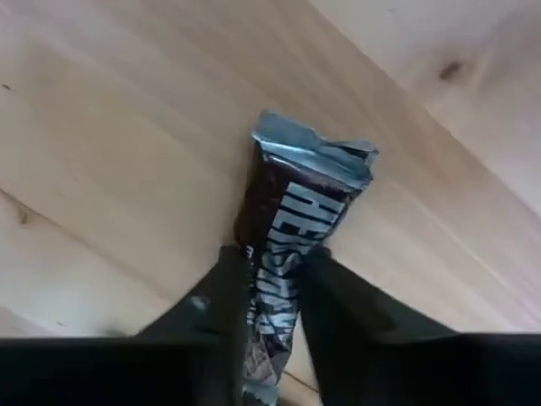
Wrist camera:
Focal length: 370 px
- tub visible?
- No.
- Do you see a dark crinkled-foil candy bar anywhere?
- Yes.
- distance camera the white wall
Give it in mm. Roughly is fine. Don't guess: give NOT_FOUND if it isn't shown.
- NOT_FOUND
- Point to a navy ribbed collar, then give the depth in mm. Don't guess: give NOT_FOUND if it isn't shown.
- NOT_FOUND
